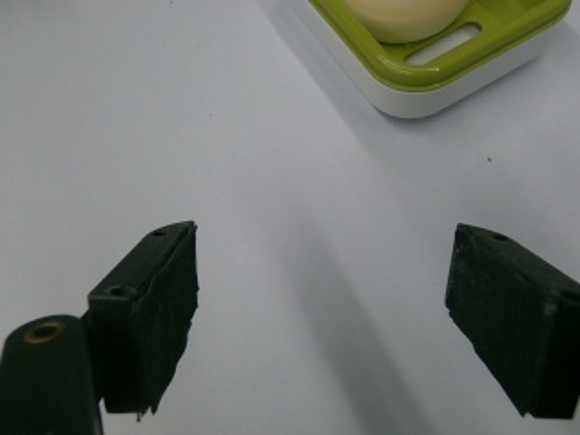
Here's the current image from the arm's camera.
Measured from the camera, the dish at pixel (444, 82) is 0.162 m away.
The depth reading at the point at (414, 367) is 0.150 m.
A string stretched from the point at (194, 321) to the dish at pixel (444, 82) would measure 0.146 m.
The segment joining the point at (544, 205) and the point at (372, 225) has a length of 0.070 m.
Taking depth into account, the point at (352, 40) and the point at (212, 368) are 0.152 m apart.
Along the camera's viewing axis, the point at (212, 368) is 0.162 m out.
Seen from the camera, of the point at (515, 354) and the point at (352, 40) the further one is the point at (352, 40).
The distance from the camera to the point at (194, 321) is 0.170 m.
